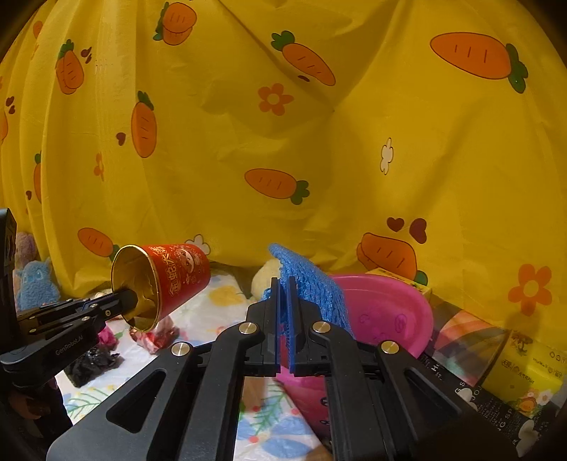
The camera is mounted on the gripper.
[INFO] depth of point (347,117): 46 centimeters
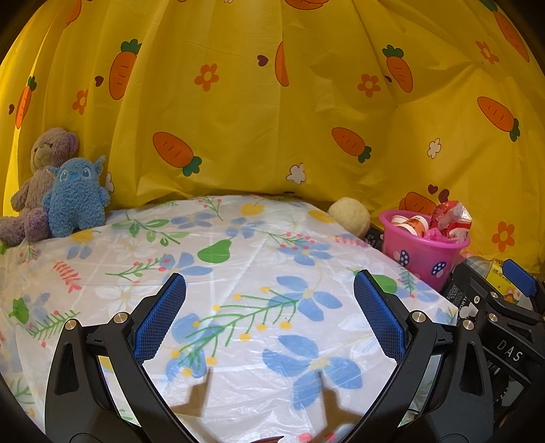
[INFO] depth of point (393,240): 37 centimeters
